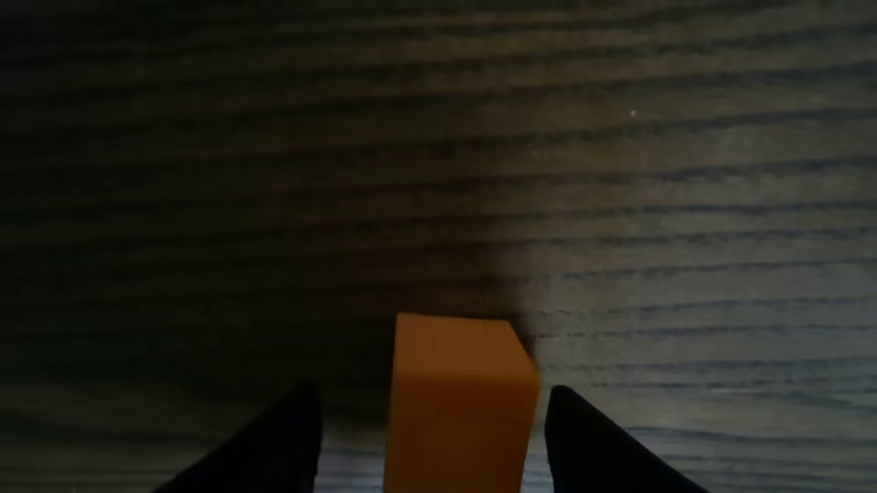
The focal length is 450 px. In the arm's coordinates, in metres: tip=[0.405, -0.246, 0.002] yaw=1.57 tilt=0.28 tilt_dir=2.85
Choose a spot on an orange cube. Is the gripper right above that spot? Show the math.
Orange cube: at (459, 412)
Where the gripper would land: (431, 410)
Gap right in the picture ≈ 0.004 m
Gap up in the picture ≈ 0.011 m
Picture right, in the arm's axes = (cos(yaw), sin(yaw)) = (cos(1.57), sin(1.57)) = (0.001, 1.000)
Picture up, in the arm's axes = (-sin(yaw), cos(yaw)) = (-1.000, 0.001)
Move = gap right · picture right + gap up · picture up = 0.004 · (0.001, 1.000) + 0.011 · (-1.000, 0.001) = (-0.011, 0.004) m
New position = tip + move = (0.405, -0.246) + (-0.011, 0.004) = (0.394, -0.242) m
Distance to move = √((-0.011)² + 0.004²) = 0.012 m
Lined up (within 0.02 m)? 0.012 < 0.02, so yes
